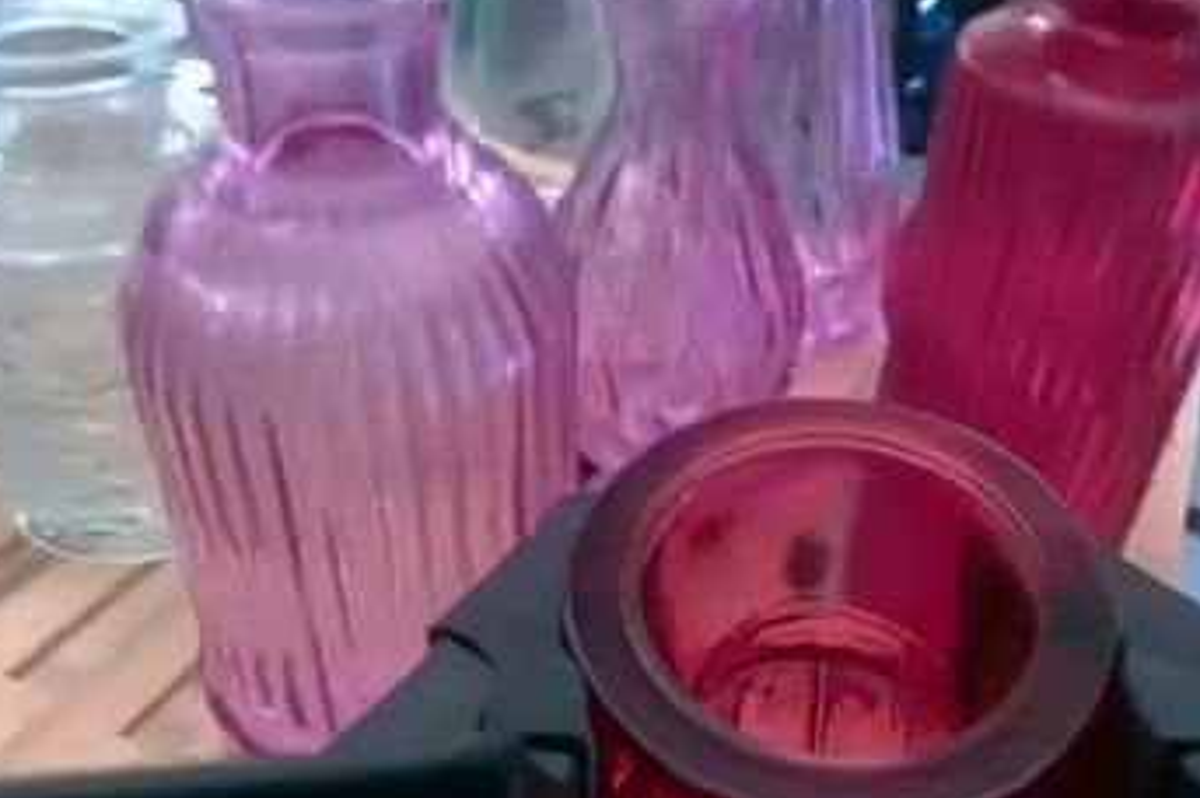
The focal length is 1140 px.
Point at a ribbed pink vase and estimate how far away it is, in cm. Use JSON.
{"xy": [348, 295], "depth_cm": 14.4}
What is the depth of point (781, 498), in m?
0.090
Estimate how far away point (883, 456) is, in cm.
8.9
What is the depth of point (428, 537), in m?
0.158
